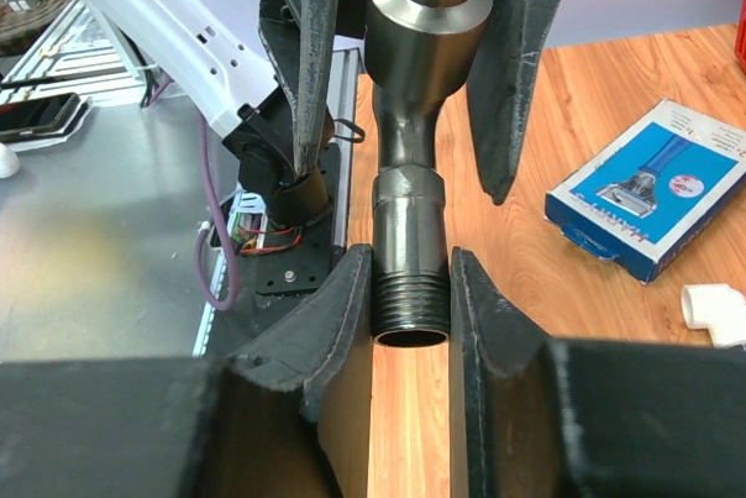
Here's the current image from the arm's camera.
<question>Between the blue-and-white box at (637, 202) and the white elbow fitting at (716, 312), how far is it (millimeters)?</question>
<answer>The distance is about 118 mm.</answer>
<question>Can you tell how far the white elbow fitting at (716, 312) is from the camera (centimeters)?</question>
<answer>It's 38.7 cm away.</answer>
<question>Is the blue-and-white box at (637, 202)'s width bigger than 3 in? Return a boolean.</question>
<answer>true</answer>
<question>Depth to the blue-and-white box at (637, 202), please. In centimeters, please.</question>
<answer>47.1 cm.</answer>
